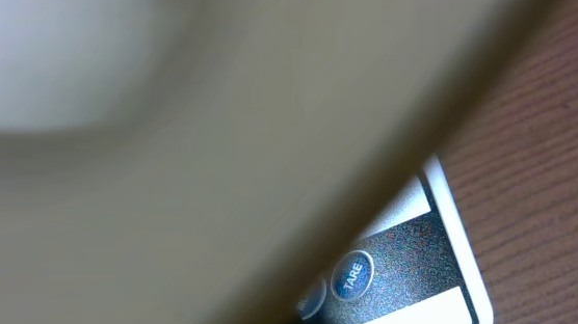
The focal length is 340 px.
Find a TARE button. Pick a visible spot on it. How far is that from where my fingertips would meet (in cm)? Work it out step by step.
Where the fingertips would meet: pixel (247, 293), depth ≈ 9.5 cm
TARE button: pixel (352, 275), depth ≈ 9.4 cm
Ahead = object depth - fingertip depth = 9.4 - 9.5 = -0.1 cm
Right of the fingertips ≈ 3.0 cm
Down from the fingertips ≈ -0.5 cm
Total distance = sqrt(ahead^2 + right^2 + down^2) = sqrt((-0.1)^2 + 3.0^2 + (-0.5)^2) = 3.0 cm
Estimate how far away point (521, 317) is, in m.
0.11
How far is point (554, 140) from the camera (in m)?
0.11
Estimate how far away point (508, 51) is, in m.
0.11
